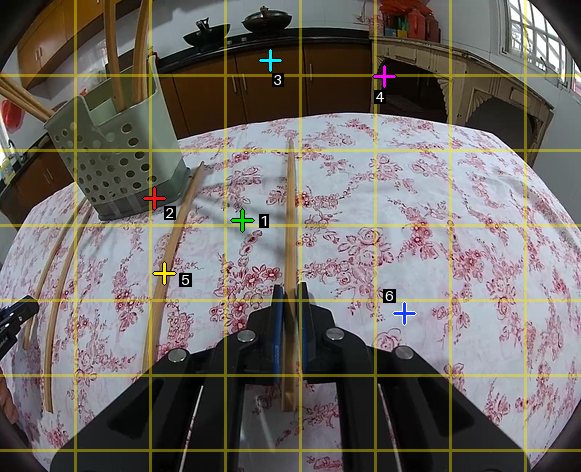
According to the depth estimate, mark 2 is 19.6 centimeters from the camera.
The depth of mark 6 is 11.8 centimeters.
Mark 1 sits 17.8 centimeters from the camera.
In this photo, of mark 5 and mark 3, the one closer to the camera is mark 5.
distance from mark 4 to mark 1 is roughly 140.8 centimeters
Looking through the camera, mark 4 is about 101.8 centimeters away.
